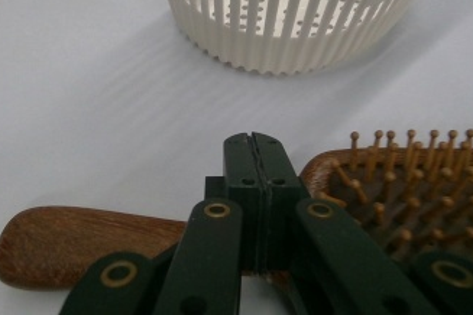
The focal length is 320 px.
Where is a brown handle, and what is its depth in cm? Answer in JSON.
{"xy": [55, 239], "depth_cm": 11.6}
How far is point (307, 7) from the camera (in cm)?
12.8
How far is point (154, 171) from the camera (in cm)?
14.5
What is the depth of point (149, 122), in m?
0.158
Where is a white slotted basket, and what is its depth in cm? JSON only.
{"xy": [279, 20], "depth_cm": 14.3}
